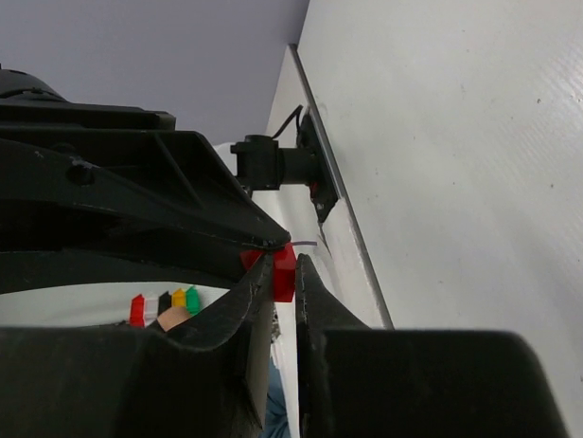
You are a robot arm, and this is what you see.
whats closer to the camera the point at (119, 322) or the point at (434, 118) The point at (434, 118).
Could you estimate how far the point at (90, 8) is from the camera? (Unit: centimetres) 64.8 cm.
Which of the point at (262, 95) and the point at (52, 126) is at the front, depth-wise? The point at (52, 126).
